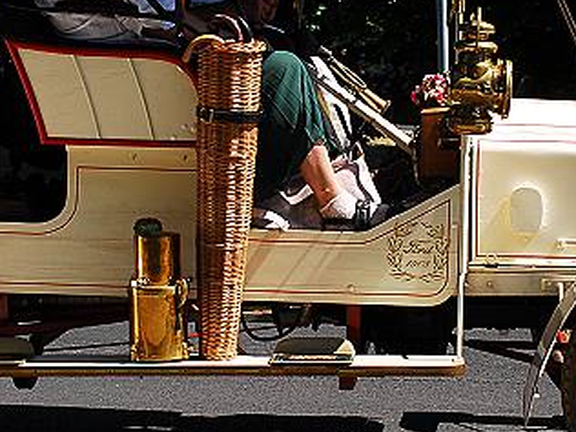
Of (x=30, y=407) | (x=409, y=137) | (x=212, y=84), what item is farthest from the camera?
(x=30, y=407)

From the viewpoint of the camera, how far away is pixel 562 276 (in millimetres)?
4754

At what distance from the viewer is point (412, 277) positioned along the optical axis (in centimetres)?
473

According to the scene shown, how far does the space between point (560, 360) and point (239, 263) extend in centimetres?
124

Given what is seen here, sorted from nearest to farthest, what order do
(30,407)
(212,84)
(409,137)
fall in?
(212,84) < (409,137) < (30,407)

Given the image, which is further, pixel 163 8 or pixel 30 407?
pixel 30 407

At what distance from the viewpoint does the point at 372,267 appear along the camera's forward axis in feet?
15.5

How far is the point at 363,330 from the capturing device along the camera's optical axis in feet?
16.3

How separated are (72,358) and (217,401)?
166 centimetres

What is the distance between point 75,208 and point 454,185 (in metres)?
1.22

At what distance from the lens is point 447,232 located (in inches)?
185

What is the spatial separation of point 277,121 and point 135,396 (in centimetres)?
203

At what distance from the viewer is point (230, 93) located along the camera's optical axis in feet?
14.7

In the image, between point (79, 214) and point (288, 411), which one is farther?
point (288, 411)

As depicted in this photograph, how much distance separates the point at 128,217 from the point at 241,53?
0.72 m

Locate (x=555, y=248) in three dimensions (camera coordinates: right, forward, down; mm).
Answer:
(840, 4749, 102)

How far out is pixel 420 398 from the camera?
21.0ft

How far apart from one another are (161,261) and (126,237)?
26 centimetres

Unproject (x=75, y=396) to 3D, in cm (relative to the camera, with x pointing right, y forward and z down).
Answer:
(-91, 640, 77)

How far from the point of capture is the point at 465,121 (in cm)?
454

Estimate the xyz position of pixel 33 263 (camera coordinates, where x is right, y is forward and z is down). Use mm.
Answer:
(-825, 4842, 154)

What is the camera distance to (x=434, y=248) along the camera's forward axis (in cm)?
470
